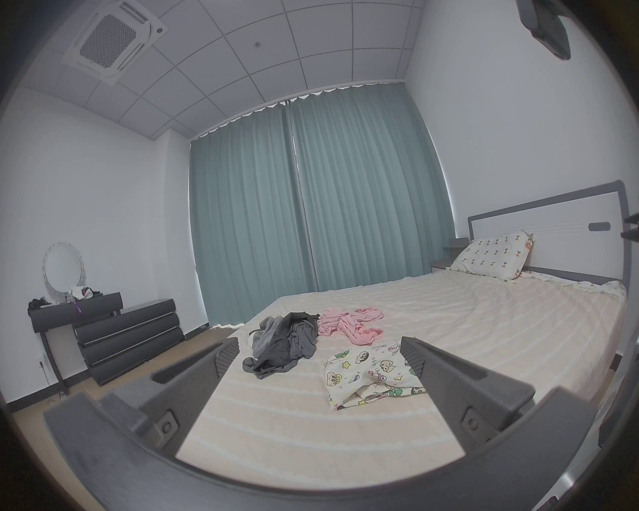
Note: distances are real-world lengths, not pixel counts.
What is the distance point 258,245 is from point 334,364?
175.1 centimetres

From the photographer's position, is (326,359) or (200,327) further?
(200,327)

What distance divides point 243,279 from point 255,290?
0.704 ft

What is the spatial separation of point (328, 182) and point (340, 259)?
0.85 meters

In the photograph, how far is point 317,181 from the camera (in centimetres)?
183.5

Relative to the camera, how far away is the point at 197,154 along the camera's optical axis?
2.08 metres

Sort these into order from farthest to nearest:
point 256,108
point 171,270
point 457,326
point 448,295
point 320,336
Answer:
point 256,108 > point 171,270 > point 448,295 > point 320,336 > point 457,326

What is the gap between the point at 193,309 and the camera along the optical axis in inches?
76.04

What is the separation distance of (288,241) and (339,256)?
57.9cm

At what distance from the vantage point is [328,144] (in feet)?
5.92

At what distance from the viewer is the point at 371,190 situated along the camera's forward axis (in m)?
1.75

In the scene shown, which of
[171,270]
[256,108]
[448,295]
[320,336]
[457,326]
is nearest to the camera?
[457,326]

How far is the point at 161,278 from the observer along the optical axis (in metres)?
1.58

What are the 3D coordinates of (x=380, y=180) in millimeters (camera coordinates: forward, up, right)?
(1729, 815, 677)

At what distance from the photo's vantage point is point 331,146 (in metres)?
1.80

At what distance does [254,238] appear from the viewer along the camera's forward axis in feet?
6.43

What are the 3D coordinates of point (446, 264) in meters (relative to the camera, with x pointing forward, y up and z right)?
(1.527, -0.093, 1.315)

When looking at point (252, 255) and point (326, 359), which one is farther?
point (252, 255)

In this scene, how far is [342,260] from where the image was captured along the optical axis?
181.3 centimetres

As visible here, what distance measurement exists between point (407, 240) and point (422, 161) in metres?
0.96

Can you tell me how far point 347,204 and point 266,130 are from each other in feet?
4.88

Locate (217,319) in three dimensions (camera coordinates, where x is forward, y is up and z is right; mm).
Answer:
(2103, -887, -1407)

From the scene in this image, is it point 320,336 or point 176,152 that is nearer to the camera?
point 320,336
